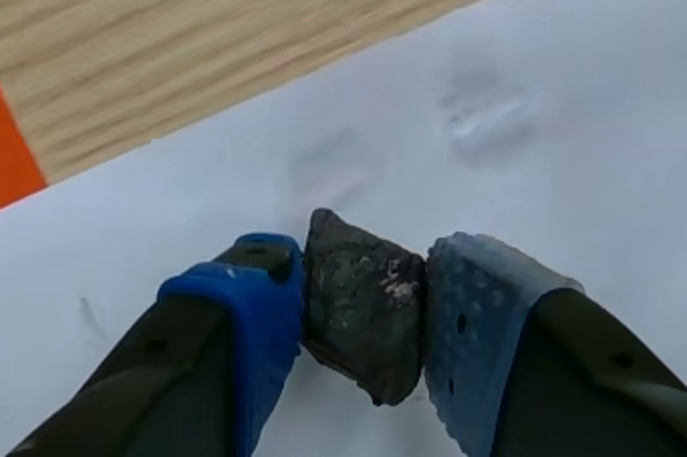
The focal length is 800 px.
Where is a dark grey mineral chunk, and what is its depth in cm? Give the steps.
Position in the image: (363, 298)
Edges: (305, 308), (424, 308)
Span in pixels = 424 - 305 = 119 px
Physical span: about 2.2 cm
Distance from the camera = focal length * physical span / span in pixels = 800 * 2.2 / 119 = 14.8 cm
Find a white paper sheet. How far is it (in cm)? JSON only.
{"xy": [593, 162], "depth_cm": 13.3}
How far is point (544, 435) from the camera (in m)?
0.113
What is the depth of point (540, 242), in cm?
13.4
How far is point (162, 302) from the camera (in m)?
0.122
